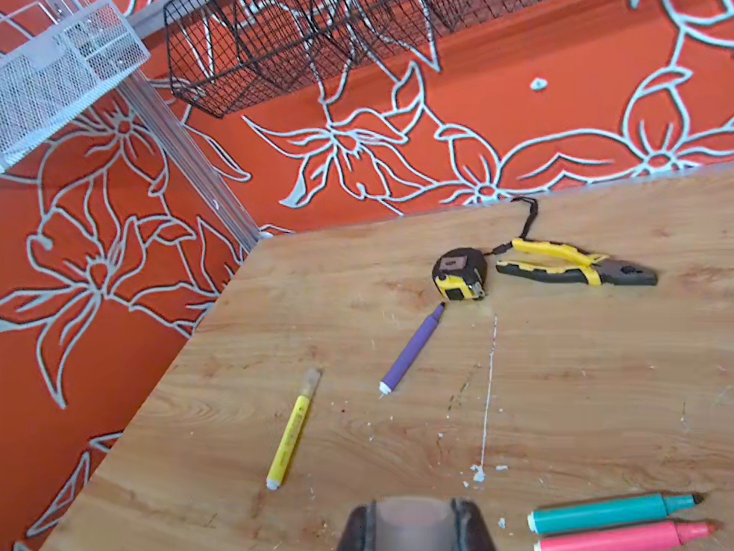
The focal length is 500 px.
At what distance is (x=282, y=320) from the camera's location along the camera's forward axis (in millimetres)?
764

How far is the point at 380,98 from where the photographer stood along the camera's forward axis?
2.280ft

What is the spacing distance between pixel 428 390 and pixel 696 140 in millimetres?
417

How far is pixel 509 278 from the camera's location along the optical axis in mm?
583

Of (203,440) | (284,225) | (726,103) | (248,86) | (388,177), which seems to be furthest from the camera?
(284,225)

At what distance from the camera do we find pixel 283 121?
80.0 centimetres

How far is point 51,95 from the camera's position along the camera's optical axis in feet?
2.092

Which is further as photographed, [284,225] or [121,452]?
[284,225]

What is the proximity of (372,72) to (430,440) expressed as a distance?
0.450 m

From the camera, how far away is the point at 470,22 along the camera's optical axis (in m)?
0.559

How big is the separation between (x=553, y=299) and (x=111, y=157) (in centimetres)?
71.4

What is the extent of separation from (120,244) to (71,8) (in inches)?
13.32

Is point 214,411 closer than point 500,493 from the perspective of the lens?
No

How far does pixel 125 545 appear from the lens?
618mm

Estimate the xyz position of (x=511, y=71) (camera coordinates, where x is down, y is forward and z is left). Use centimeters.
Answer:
(-23.6, 58.8, -17.9)

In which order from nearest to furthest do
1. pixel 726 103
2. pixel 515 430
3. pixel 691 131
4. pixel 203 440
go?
1. pixel 515 430
2. pixel 726 103
3. pixel 691 131
4. pixel 203 440

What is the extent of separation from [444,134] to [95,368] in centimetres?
61.3

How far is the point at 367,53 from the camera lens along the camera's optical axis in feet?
2.121

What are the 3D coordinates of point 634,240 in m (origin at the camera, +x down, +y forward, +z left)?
(-0.037, 0.523, -0.296)

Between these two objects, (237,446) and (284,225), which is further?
(284,225)

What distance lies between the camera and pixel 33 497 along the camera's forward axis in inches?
29.01

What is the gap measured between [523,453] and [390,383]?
169mm

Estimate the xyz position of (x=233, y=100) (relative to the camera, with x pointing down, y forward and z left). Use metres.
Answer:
(-0.252, 0.773, 0.199)
